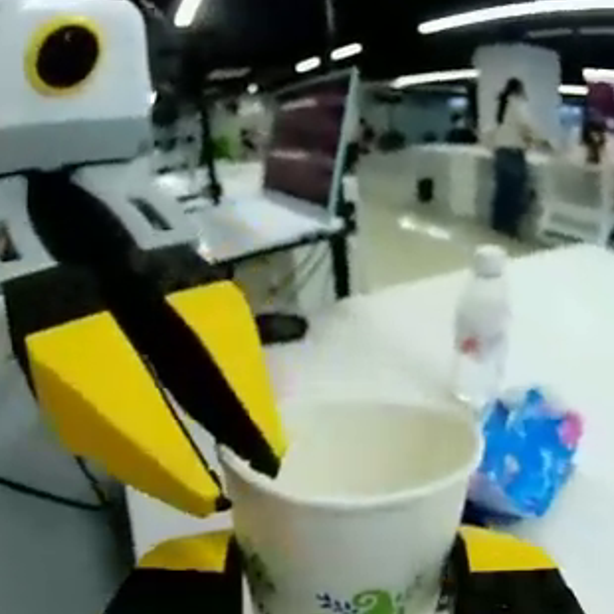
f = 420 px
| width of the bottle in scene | 55 mm |
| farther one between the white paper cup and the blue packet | The blue packet |
